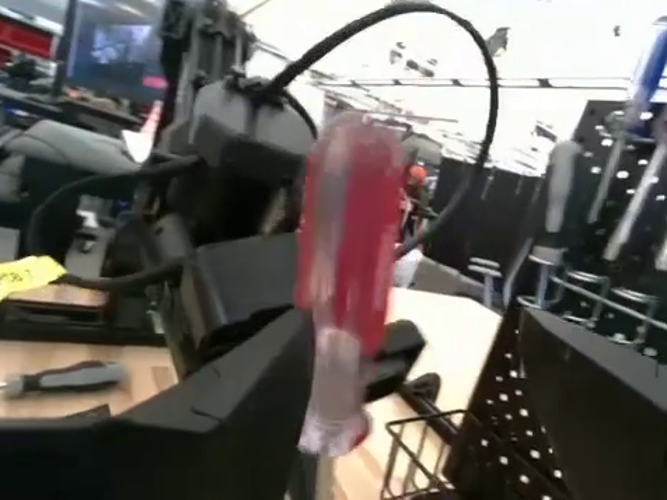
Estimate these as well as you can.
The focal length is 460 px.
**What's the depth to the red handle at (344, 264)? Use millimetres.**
112 mm

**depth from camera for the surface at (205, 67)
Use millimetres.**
378 mm

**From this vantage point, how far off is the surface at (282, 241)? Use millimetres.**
192 mm

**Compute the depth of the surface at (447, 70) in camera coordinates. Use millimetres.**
4930 mm

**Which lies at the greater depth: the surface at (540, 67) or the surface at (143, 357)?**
The surface at (540, 67)

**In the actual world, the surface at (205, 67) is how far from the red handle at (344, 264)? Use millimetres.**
323 mm

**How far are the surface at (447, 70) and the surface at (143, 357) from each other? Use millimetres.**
5071 mm

